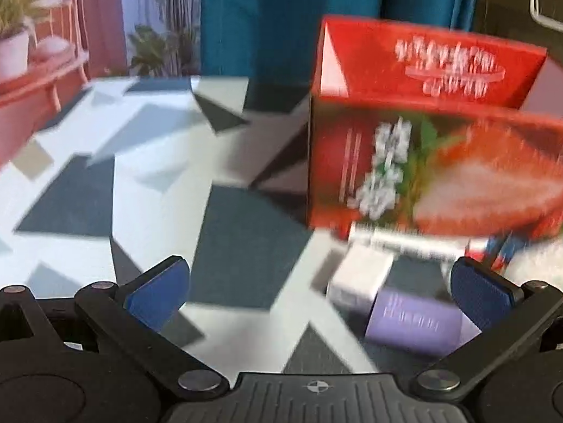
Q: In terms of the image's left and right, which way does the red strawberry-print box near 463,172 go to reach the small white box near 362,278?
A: left
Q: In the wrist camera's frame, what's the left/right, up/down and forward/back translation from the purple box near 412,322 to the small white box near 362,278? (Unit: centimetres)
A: left: 3.2 cm, up: 2.4 cm, forward: 3.0 cm
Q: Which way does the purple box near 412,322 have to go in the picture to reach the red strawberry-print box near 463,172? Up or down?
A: up
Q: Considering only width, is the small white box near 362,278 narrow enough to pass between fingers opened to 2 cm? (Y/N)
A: N
